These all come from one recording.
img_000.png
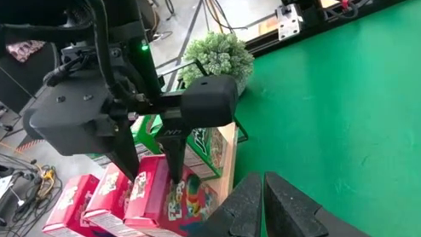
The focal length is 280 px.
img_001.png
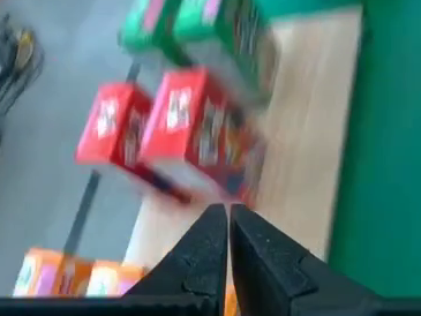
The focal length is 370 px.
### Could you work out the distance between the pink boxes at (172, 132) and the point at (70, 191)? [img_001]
162.6 cm

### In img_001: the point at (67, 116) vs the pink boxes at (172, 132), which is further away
The point at (67, 116)

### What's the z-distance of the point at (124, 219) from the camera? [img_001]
149.5 cm

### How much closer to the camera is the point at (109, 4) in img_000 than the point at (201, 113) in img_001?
5.3 cm

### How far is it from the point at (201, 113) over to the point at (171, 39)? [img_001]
11.1 cm

